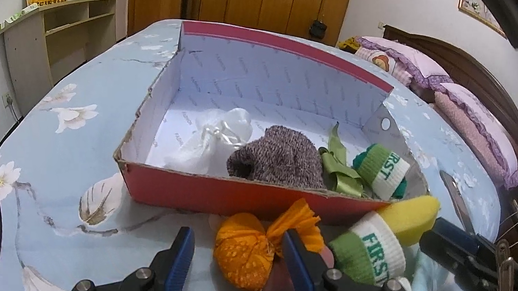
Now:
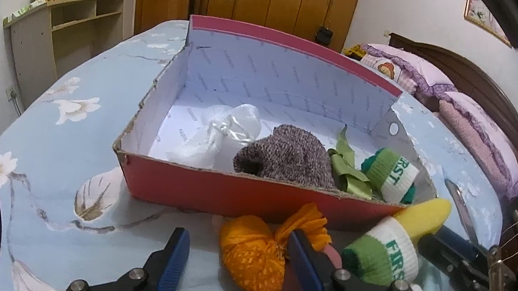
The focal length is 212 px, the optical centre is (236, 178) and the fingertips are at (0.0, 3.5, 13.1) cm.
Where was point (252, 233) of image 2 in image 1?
[243, 229]
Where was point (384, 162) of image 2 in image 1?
[375, 158]
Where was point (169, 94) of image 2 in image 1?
[164, 99]
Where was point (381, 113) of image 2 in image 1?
[372, 109]
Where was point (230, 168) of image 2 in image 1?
[224, 171]
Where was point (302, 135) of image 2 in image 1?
[292, 136]
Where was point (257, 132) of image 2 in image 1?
[248, 135]
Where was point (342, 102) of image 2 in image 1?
[333, 99]
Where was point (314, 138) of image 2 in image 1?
[304, 138]
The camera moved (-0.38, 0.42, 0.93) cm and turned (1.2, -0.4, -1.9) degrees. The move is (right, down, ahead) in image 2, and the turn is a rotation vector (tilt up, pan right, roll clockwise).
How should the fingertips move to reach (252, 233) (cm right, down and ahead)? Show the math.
Same point in image 1: (243, 229)
Lens distortion: small
With the camera's turn undone = (243, 229) rotated by (-1.2, 0.4, 1.9) degrees = (243, 234)
Shift in x = 243 − 252 = -9 px, too small to triangulate
Depth ≈ 11.6 cm
Right of the camera = (x − centre x) × depth / focal length = (252 − 236) × 11.6 / 212 = 0.9 cm
Down from the camera = (y − centre y) × depth / focal length = (233 − 178) × 11.6 / 212 = 3.0 cm
Offset = (right, down, depth) − fingertips = (0.9, 3.0, 11.6) − (0.0, 3.5, 13.1) = (0.9, -0.5, -1.5) cm
Would closing now pinch that exact spot? yes
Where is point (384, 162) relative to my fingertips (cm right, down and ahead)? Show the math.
Same point in image 1: (375, 158)
Lens distortion: too large to triangulate
Depth ≈ 17.5 cm
Right of the camera ≈ 15.0 cm
Down from the camera ≈ -1.6 cm
Offset = (right, down, depth) − fingertips = (15.0, -1.6, 17.5) − (0.0, 3.5, 13.1) = (15.0, -5.1, 4.4) cm
Would closing now pinch that exact spot? no
